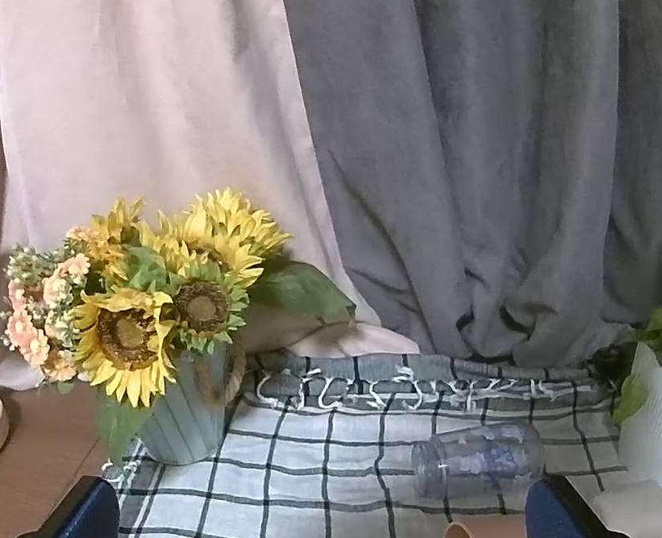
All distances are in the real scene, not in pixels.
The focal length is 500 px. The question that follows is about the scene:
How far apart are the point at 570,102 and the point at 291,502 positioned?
489 mm

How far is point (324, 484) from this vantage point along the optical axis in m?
0.467

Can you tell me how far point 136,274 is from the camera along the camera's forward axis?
1.193ft

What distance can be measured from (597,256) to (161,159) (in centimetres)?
50.5

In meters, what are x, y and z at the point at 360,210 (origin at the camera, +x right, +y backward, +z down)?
(0.036, -0.609, -0.072)

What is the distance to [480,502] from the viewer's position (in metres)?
0.438

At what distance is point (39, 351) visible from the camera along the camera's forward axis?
1.095 feet

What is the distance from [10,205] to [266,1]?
450 mm

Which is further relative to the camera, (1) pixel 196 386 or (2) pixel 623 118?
(2) pixel 623 118

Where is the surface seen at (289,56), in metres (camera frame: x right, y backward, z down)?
(-0.047, -0.552, -0.254)

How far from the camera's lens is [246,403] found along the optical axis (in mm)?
598

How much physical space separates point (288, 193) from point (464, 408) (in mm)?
331

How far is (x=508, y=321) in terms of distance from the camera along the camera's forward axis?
609 millimetres

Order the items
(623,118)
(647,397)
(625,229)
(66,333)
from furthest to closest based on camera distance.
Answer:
(625,229), (623,118), (647,397), (66,333)

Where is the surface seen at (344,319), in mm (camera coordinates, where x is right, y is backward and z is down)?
(18, -645, 65)

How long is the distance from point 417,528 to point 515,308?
11.61 inches

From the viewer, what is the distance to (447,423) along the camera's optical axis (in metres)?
0.555

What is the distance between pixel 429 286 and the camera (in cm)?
56.6

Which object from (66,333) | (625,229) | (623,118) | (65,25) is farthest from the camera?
(625,229)

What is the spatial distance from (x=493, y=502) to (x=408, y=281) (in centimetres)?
29.6

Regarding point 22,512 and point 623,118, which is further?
point 623,118

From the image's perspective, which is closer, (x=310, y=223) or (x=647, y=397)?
(x=647, y=397)

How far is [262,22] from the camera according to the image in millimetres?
525
